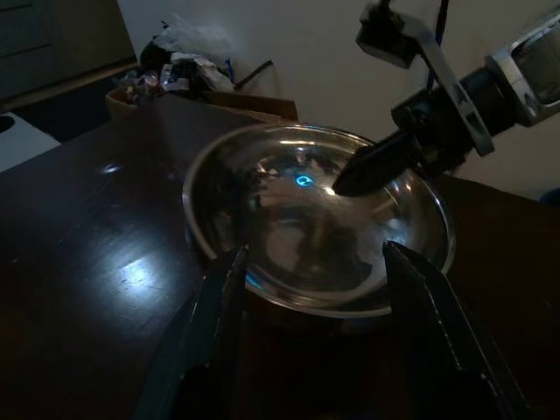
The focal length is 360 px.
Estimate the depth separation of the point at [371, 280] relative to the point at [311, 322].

About 6.4 cm

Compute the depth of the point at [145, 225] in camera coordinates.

About 33.1 cm

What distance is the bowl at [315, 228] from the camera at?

About 27.7 cm

